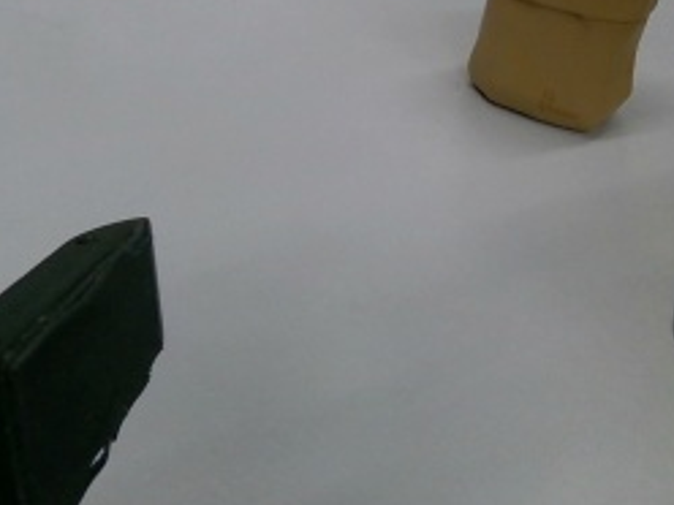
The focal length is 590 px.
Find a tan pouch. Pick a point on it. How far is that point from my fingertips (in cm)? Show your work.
Where the fingertips would meet: at (407, 245), depth ≈ 11.4 cm
Tan pouch: at (561, 23), depth ≈ 26.4 cm
Forward = object depth - fingertip depth = 26.4 - 11.4 = 15.0 cm
Right of the fingertips ≈ 8.2 cm
Down from the fingertips ≈ -9.0 cm
Total distance = √(forward² + right² + down²) = √(15.0² + 8.2² + (-9.0)²) = 19.3 cm
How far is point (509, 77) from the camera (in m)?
0.290
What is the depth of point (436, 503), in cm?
15.5
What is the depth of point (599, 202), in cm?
25.8
